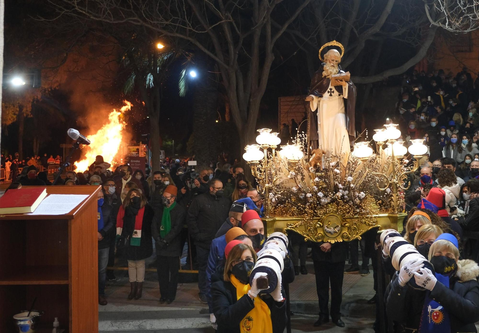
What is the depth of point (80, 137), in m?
4.609
